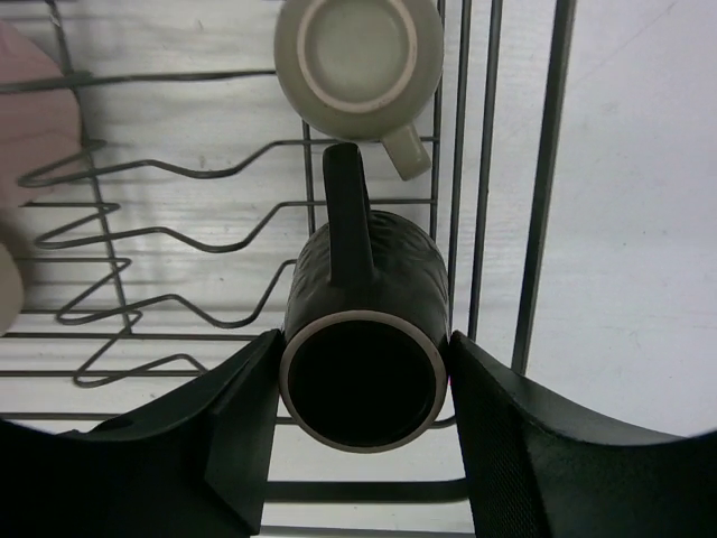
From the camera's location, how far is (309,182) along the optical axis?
239mm

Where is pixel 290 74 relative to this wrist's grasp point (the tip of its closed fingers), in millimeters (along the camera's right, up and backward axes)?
(-25, 88, -3)

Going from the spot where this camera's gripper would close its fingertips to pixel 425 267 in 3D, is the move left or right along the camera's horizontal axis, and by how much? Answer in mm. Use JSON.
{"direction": "right", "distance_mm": 21}

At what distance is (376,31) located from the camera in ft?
0.474

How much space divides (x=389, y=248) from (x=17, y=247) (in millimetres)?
239

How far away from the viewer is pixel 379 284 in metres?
0.131

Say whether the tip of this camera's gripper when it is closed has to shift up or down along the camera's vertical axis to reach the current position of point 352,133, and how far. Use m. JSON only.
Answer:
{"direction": "up", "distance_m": 0.070}

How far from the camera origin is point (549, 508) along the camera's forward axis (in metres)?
0.064

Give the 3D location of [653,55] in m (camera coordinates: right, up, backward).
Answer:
(0.140, 0.108, -0.213)

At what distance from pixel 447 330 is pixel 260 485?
0.072m

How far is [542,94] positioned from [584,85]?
0.068ft

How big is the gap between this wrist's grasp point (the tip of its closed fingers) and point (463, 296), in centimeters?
12.5

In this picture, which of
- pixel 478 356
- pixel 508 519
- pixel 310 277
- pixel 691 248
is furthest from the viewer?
pixel 691 248

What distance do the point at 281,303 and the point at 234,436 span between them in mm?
178

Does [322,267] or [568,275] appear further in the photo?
[568,275]

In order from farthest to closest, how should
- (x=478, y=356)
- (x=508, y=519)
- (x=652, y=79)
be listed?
(x=652, y=79)
(x=478, y=356)
(x=508, y=519)

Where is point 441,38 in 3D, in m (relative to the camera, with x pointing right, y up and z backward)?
(0.026, 0.083, -0.154)

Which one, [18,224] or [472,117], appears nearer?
[472,117]

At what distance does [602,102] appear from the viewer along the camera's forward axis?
0.221 m

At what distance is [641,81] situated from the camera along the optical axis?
0.217 metres

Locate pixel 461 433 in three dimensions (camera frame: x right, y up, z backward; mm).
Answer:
(26, -44, -122)

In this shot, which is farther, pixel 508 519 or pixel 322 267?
pixel 322 267

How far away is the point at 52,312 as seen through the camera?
0.271 meters

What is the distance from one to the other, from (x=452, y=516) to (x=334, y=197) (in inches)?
11.16

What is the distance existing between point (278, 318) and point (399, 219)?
0.125 m

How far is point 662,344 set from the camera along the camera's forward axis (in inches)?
10.57

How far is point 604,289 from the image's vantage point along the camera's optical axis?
0.257 metres
